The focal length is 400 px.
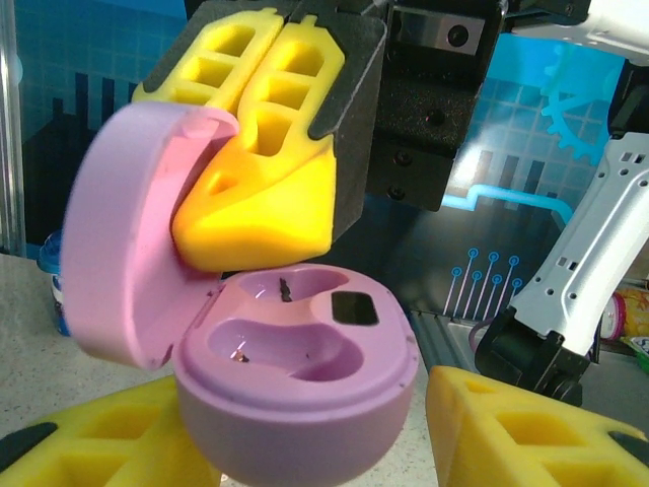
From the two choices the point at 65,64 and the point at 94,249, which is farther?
the point at 65,64

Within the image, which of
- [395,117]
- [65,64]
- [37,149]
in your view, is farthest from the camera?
[37,149]

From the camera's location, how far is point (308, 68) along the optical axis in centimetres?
9.7

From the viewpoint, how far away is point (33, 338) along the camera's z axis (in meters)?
0.455

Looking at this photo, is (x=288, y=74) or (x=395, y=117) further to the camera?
(x=395, y=117)

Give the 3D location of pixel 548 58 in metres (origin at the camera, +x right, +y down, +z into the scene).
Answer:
(0.339, -0.280, 0.592)

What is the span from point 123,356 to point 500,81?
67.5 centimetres

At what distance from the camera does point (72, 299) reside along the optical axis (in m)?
0.062

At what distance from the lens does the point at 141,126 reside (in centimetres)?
6.5

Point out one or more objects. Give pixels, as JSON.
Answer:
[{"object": "open pink charging case", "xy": [304, 386]}]

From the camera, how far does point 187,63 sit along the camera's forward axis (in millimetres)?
95

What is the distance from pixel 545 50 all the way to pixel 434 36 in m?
0.604

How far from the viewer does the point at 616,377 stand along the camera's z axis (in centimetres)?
61.4

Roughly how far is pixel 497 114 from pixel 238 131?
24.95 inches

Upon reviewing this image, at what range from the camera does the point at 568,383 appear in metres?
0.332

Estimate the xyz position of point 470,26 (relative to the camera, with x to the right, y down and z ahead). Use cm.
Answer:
(4.2, -6.2, 11.2)

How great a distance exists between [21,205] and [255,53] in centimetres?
78.1

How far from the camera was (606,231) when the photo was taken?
0.331m
